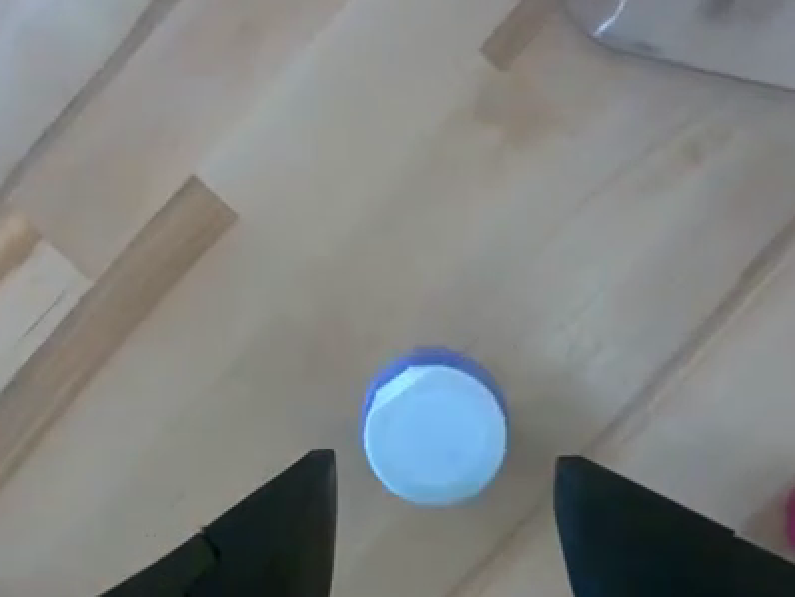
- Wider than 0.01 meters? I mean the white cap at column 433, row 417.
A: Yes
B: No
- A: Yes
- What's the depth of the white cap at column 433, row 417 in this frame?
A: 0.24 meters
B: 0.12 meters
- B: 0.12 meters
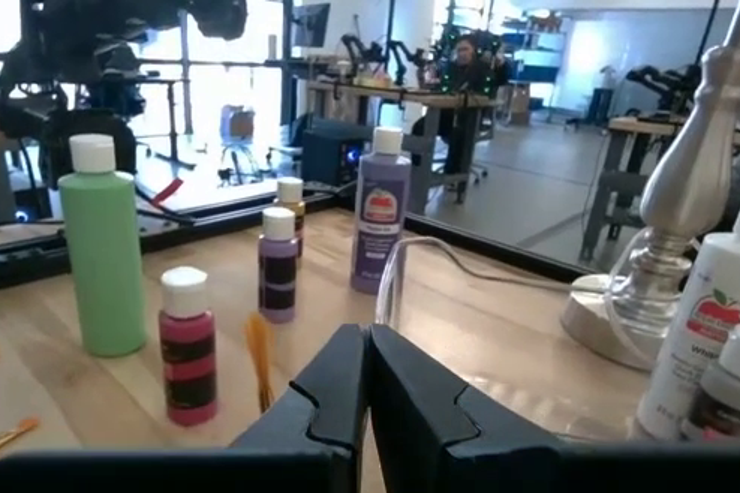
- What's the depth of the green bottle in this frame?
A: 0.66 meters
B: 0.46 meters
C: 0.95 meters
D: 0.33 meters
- D: 0.33 meters
